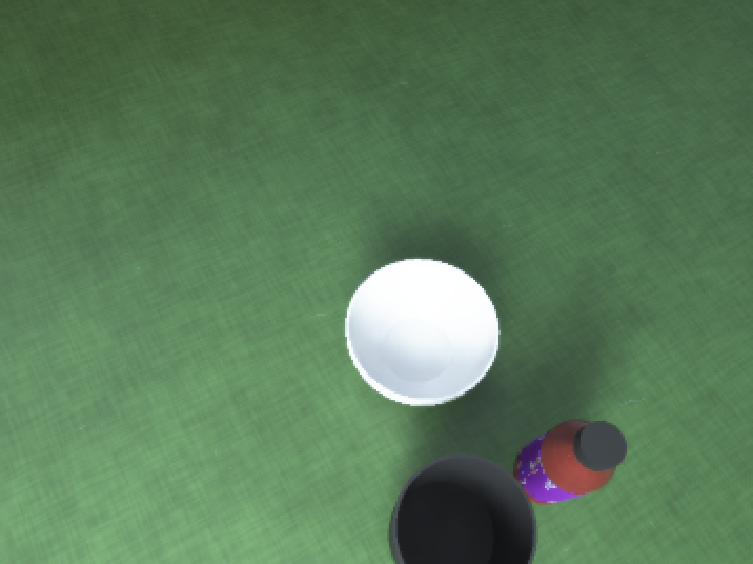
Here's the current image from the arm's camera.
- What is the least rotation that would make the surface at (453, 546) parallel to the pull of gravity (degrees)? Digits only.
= 90
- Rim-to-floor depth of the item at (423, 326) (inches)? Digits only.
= 2.0
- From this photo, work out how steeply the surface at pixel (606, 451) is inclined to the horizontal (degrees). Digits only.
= 0
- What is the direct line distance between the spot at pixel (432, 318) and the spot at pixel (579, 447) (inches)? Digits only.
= 7.6
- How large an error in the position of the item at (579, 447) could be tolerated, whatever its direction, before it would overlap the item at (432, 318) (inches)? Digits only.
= 2.4
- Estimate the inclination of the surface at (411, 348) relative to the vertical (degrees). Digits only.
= 90
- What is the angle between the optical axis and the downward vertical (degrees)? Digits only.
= 27
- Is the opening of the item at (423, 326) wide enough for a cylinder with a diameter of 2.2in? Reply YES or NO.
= YES
